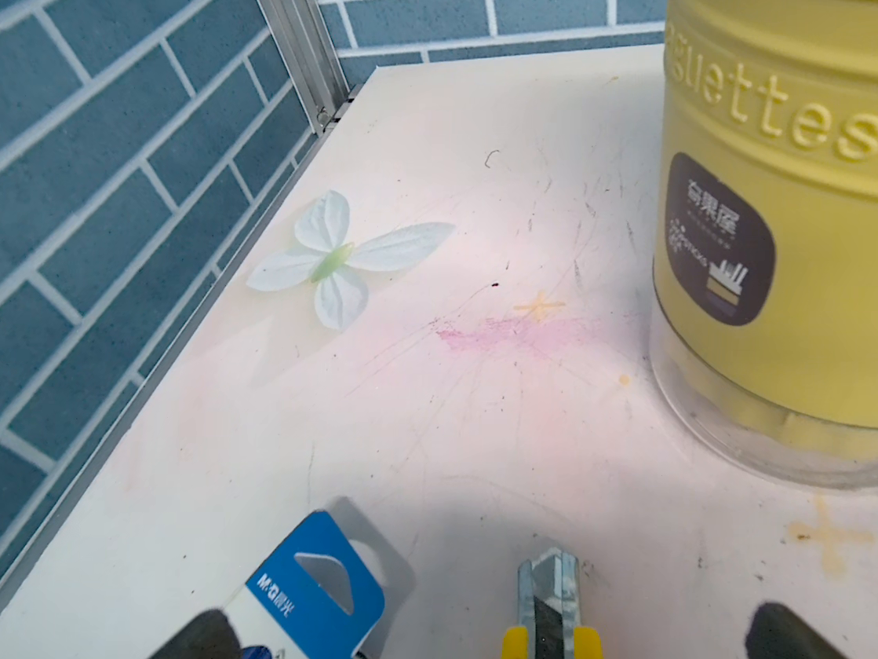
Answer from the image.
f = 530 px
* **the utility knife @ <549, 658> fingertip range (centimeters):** 7
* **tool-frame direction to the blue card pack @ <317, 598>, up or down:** down
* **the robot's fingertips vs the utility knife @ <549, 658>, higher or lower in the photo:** higher
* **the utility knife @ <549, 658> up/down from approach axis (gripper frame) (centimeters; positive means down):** 6
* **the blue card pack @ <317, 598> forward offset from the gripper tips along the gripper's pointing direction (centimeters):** 5
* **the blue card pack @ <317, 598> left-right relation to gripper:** left
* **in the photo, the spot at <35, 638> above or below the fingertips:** below
